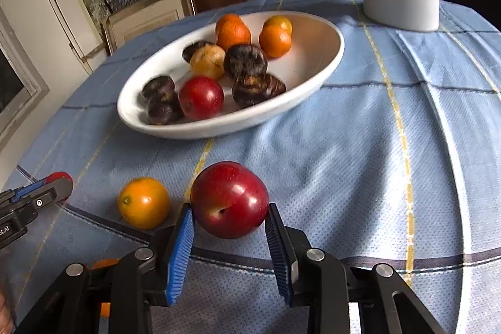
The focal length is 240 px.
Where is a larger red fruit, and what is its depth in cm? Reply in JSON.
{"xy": [229, 199], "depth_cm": 10.8}
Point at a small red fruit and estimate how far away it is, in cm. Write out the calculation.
Position in the image: (202, 95)
Opposite edges: (178, 98), (223, 98)
Span in the image = 223 - 178 = 45 px
Actual span ≈ 3.8 cm
Depth = focal length × actual span / span in the image = 240 × 3.8 / 45 = 20.3 cm
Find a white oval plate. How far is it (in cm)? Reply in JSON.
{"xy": [317, 48], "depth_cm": 23.2}
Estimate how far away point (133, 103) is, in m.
0.25
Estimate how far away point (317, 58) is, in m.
0.22
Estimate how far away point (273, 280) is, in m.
0.11
